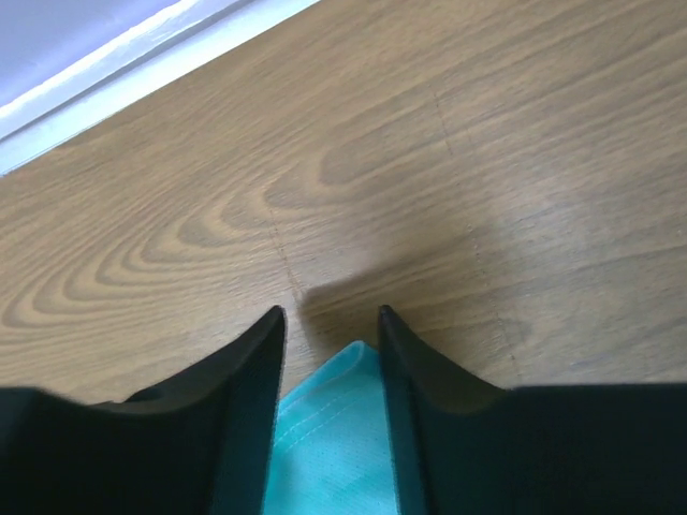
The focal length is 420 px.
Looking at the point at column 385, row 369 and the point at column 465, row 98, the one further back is the point at column 465, row 98.
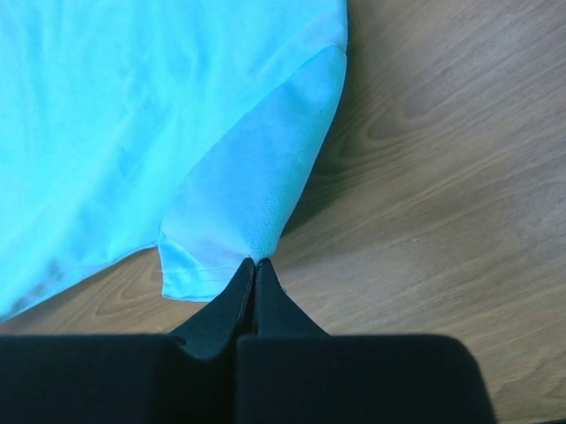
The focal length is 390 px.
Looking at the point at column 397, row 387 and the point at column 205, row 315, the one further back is the point at column 205, row 315.
